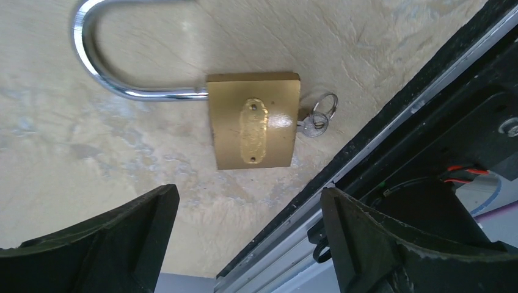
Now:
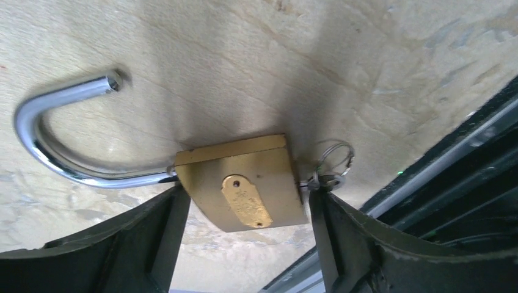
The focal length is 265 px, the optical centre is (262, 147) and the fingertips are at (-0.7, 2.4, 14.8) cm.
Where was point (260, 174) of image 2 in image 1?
[275, 101]
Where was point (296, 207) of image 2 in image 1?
[290, 140]
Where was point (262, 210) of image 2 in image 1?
[262, 140]
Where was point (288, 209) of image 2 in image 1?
[283, 141]
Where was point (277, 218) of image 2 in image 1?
[270, 152]
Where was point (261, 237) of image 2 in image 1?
[242, 193]
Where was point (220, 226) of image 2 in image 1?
[219, 158]
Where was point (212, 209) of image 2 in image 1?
[223, 133]
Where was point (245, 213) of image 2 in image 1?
[248, 141]
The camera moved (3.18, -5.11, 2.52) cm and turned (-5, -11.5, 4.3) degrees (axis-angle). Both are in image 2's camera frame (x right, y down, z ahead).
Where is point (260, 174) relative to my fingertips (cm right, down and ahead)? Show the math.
In image 1: (275, 101)
Lens distortion: small
With the camera's turn undone = (275, 101) rotated by (5, 11.5, -4.3) degrees = (326, 72)
Disparity in y = 72 - 174 = -102 px
Pixels from centre = 72 - 147 = -75 px
Depth = (focal length · move down - pixels from centre · move ahead) / disparity = (265 · (-5.11) - (-75) · 2.52) / (-102) = (-1354.15 - (-189)) / (-102) = -1165.15 / (-102) = 11.4 cm
Right of the camera = (x - centre x) · depth / focal length = (260 - 262) · 11.4 / 265 = -0.1 cm
Down from the camera = (y - centre y) · depth / focal length = (174 - 147) · 11.4 / 265 = 1.2 cm
Offset = (right, down, depth) - fingertips = (-0.1, 1.2, 11.4) - (-0.7, 2.4, 14.8) = (0.6, -1.2, -3.4) cm
Between the fingers? no
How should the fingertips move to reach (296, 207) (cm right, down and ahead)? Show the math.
In image 1: (290, 140)
Lens distortion: small
With the camera's turn undone = (290, 140) rotated by (5, 11.5, -4.3) degrees = (345, 112)
Disparity in y = 112 - 207 = -95 px
Pixels from centre = 112 - 147 = -35 px
Depth = (focal length · move down - pixels from centre · move ahead) / disparity = (265 · (-5.11) - (-35) · 2.52) / (-95) = (-1354.15 - (-88.2)) / (-95) = -1265.95 / (-95) = 13.3 cm
Right of the camera = (x - centre x) · depth / focal length = (296 - 262) · 13.3 / 265 = 1.7 cm
Down from the camera = (y - centre y) · depth / focal length = (207 - 147) · 13.3 / 265 = 3.0 cm
Offset = (right, down, depth) - fingertips = (1.7, 3.0, 13.3) - (-0.7, 2.4, 14.8) = (2.4, 0.6, -1.5) cm
Between the fingers? maybe
